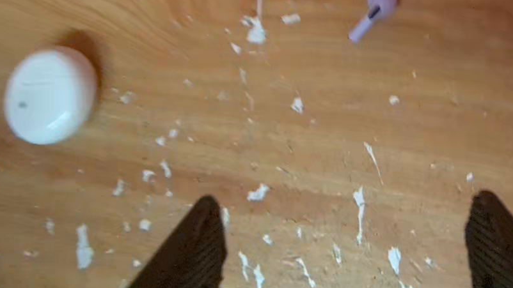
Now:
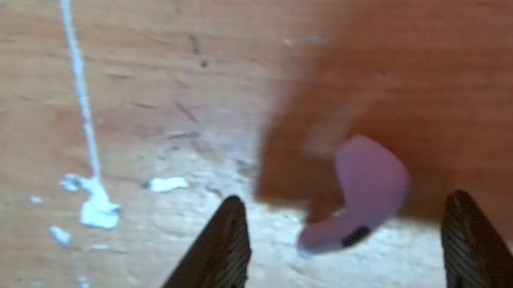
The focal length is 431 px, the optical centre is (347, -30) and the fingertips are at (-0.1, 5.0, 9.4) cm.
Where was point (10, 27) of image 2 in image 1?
out of view
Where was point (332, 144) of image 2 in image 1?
out of view
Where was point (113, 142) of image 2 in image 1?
[269, 0]
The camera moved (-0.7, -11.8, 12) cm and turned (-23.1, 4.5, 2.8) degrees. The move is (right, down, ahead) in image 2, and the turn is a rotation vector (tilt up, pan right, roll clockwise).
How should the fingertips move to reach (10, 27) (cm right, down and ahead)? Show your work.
Match in image 1: out of view, so can't triangulate
Depth by eye ≈ 10.6 cm
Right of the camera = (x - centre x) * depth / focal length = (10 - 347) * 10.6 / 431 = -8.3 cm
Down from the camera = (y - centre y) * depth / focal length = (27 - (-30)) * 10.6 / 431 = 1.4 cm
Offset = (right, down, depth) - fingertips = (-8.3, 1.4, 10.6) - (-0.1, 5.0, 9.4) = (-8.2, -3.6, 1.2) cm
Would closing now pinch that exact spot? no
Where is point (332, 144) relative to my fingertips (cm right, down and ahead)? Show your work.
Match in image 1: out of view, so can't triangulate
Depth by eye ≈ 10.0 cm
Right of the camera ≈ -0.3 cm
Down from the camera ≈ 3.8 cm
Offset = (right, down, depth) - fingertips = (-0.3, 3.8, 10.0) - (-0.1, 5.0, 9.4) = (-0.2, -1.2, 0.6) cm
Would closing now pinch that exact spot? maybe
